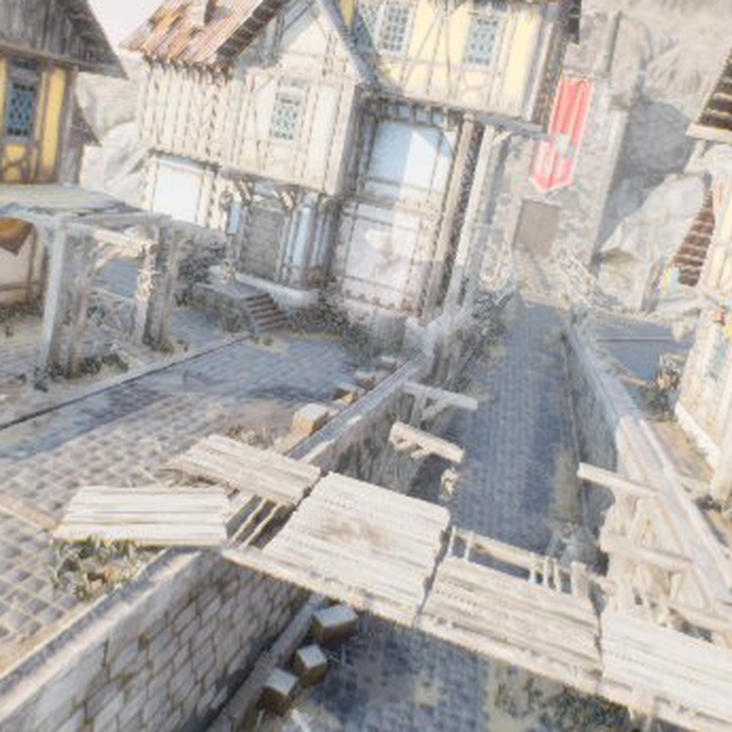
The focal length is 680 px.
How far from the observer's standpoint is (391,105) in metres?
18.1

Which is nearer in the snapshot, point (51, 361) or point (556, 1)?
point (51, 361)

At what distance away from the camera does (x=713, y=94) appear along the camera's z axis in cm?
1208

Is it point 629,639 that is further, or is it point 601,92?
point 601,92

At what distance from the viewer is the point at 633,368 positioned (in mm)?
23262

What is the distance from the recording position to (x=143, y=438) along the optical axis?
38.3 feet

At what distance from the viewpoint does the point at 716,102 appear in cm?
1222

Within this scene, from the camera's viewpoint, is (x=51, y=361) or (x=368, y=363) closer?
(x=51, y=361)

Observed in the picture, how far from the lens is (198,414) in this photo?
12926 millimetres

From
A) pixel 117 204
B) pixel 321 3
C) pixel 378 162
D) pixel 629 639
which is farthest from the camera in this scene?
pixel 378 162

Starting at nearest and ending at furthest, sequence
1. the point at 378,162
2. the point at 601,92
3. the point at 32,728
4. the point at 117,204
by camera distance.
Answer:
1. the point at 32,728
2. the point at 117,204
3. the point at 378,162
4. the point at 601,92

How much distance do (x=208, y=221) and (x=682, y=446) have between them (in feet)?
51.3

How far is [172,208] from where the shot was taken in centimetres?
2304

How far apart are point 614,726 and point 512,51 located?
575 inches

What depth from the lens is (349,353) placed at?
18223 mm

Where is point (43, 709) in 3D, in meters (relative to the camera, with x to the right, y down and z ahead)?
(-2.96, 3.08, 6.88)

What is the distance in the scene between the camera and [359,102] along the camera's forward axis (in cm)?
1782

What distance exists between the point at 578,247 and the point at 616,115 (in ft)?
33.3

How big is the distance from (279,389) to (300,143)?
7.67 metres

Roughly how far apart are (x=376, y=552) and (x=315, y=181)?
472 inches

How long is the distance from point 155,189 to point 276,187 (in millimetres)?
7278

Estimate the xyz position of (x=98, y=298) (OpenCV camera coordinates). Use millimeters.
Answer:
(-6994, -1881, 17815)

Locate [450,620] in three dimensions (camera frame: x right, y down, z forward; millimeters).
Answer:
(1008, 2911, 8581)
